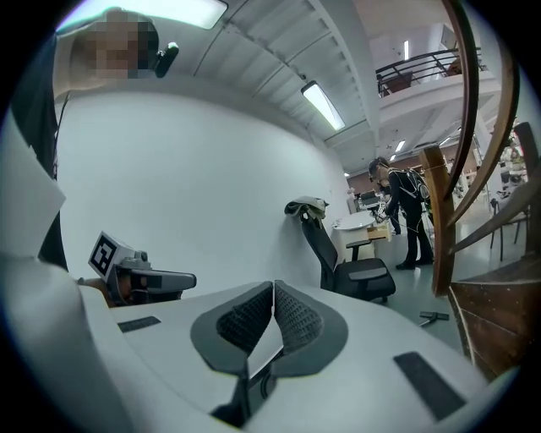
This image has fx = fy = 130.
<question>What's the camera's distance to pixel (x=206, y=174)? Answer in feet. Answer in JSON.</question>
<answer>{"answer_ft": 2.4}</answer>
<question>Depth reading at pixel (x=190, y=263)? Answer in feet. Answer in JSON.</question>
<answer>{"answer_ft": 1.9}</answer>
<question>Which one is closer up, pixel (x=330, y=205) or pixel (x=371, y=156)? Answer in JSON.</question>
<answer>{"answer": "pixel (x=330, y=205)"}</answer>
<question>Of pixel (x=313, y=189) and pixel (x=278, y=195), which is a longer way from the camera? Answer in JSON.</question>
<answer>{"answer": "pixel (x=313, y=189)"}</answer>
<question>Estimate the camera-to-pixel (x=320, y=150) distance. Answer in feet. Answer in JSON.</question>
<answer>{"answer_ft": 8.2}</answer>
